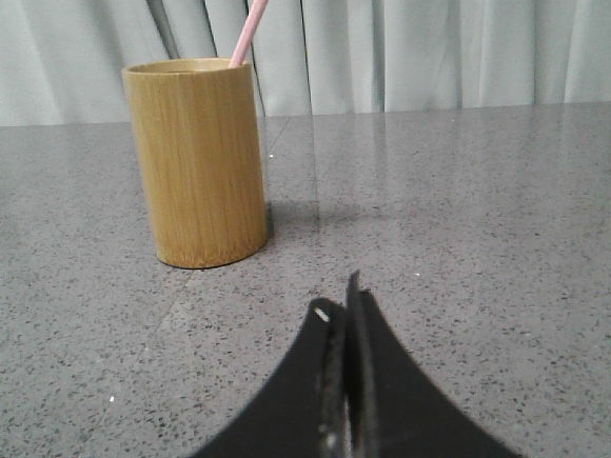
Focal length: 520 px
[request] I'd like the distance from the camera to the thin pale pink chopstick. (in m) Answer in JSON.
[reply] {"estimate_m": 0.320}
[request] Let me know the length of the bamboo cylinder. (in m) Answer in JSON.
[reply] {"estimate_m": 0.150}
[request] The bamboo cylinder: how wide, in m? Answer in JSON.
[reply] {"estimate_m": 0.076}
